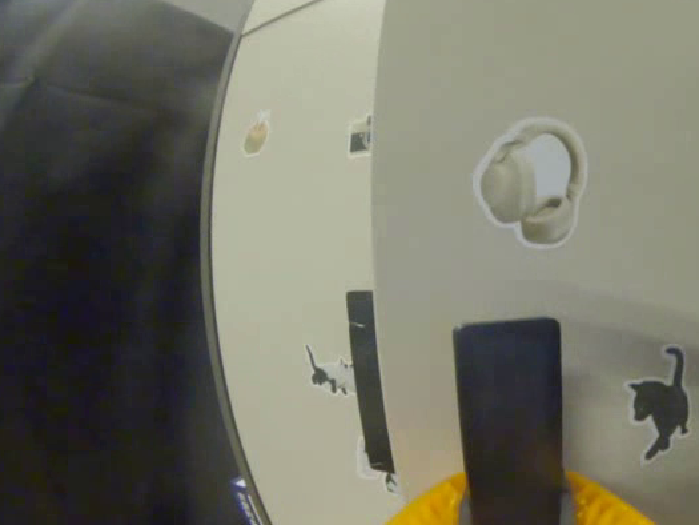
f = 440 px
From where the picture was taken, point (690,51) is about 5.7 inches away.
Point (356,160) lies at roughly 13.1 inches from the camera.
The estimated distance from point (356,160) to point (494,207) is 7.9 inches.
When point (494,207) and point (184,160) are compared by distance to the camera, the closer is point (494,207).
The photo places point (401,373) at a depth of 6.0 inches.
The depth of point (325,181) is 13.7 inches.
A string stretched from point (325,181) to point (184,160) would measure 22.9 inches.
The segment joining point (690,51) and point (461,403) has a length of 8.9 inches.
